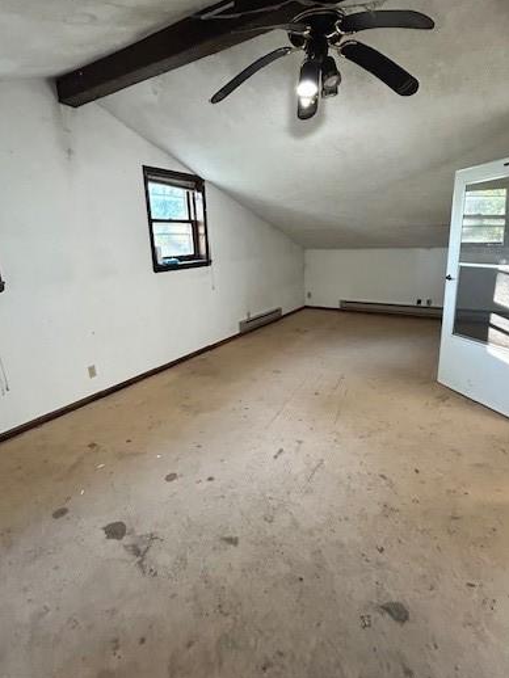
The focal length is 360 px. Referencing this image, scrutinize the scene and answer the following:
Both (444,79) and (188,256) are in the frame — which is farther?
(188,256)

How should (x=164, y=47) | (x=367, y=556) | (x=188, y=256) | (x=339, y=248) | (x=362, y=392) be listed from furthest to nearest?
(x=339, y=248) > (x=188, y=256) > (x=362, y=392) > (x=164, y=47) > (x=367, y=556)

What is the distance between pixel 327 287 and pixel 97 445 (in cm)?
462

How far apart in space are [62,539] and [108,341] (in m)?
1.76

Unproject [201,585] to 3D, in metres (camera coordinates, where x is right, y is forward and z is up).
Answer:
(-0.21, 1.49, -0.99)

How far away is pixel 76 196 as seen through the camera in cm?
279

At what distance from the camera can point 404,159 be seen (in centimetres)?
300

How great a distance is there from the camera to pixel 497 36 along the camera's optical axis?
178 cm

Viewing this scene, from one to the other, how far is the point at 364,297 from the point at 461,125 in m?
3.48

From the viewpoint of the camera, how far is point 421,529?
1.70 meters

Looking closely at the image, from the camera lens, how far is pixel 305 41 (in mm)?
1547

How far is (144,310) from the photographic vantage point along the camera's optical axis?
3.49m

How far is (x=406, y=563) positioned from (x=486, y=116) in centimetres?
280

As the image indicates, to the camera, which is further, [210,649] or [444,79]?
[444,79]

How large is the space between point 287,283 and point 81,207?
356 centimetres

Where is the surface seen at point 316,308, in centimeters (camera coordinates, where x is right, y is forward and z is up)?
(111, 632, 55)

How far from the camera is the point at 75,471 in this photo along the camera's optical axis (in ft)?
7.38

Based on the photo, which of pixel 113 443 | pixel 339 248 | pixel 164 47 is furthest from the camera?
pixel 339 248

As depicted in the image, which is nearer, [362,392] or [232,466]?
[232,466]

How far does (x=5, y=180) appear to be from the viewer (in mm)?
2391

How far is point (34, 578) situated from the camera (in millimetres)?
1564

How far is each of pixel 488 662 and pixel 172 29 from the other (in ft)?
10.0

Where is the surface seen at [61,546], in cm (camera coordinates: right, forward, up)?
(-89, 172, -95)
